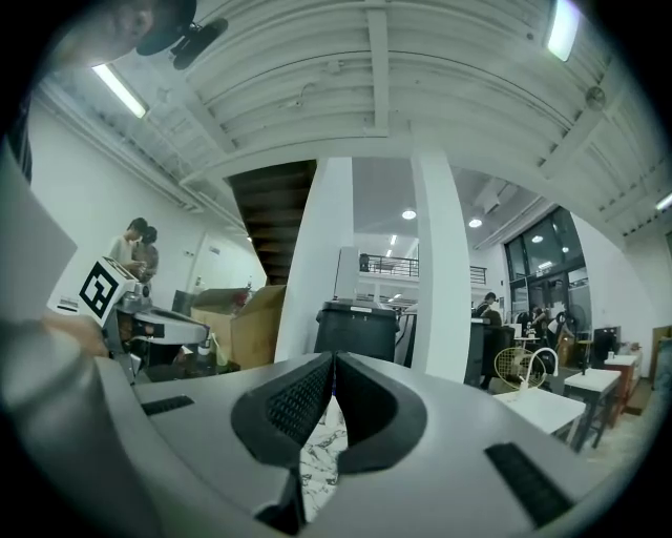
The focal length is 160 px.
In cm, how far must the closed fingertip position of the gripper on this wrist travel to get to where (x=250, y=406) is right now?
6.9

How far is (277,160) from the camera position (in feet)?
4.50

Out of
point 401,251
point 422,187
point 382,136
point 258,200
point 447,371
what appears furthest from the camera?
point 401,251

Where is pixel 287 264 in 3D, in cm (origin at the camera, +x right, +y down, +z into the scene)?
(-79.0, -11.7, 245.5)

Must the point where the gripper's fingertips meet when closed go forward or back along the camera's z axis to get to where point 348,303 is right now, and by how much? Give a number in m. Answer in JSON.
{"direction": "forward", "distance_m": 0.903}

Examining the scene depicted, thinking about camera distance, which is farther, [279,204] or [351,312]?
[279,204]

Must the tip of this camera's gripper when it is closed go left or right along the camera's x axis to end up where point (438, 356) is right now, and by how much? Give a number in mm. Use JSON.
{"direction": "right", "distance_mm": 461}

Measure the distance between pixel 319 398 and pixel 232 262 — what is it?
13.537 feet

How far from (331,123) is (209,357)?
80.34 inches

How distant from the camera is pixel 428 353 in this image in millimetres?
604

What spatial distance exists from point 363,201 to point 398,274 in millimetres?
3070

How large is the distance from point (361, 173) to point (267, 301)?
4.13 meters

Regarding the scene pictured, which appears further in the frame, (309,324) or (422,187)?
(309,324)

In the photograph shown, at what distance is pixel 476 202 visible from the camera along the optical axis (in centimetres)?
401.0

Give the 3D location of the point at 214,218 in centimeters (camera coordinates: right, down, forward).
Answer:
(-254.0, -111.6, 273.6)

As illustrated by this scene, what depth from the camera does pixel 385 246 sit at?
6491 millimetres

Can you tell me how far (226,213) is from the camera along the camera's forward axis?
244.7 cm

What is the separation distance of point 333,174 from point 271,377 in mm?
1798

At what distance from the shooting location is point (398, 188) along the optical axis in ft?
13.39

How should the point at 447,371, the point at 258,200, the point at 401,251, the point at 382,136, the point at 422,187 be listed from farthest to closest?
the point at 401,251, the point at 258,200, the point at 382,136, the point at 422,187, the point at 447,371

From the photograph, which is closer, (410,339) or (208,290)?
(208,290)

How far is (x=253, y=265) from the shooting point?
3963 millimetres

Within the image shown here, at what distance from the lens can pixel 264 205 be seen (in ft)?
6.56

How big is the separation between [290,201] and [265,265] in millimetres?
1276

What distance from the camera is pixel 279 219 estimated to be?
2009 millimetres

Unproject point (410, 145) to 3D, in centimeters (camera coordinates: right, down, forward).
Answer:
(61.3, -105.9, 105.8)

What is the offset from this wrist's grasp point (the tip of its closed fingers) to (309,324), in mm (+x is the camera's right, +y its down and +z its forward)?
(-220, 377, 1148)
